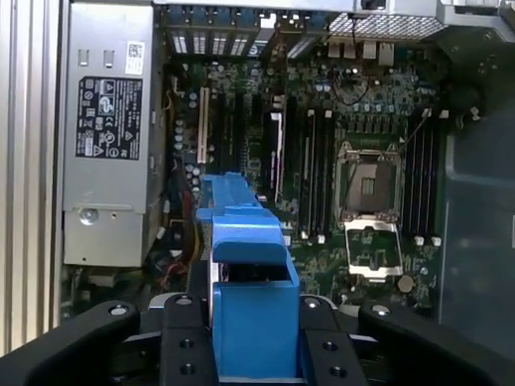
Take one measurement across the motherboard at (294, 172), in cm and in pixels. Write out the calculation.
Actual size ≈ 31.8 cm
Edge pixels: (174, 167), (441, 179)
Apparent size = √((441 - 174)² + (179 - 167)²) = 267 px
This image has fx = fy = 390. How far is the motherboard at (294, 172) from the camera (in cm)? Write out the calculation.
Depth = focal length × actual size / apparent size = 390 × 31.8 / 267 = 46.4 cm
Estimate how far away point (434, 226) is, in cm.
46.5
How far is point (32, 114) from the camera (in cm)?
48.9
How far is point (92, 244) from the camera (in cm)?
31.8
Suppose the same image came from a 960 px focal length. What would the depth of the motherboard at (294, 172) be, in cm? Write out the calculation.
Depth = focal length × actual size / apparent size = 960 × 31.8 / 267 = 114.3 cm
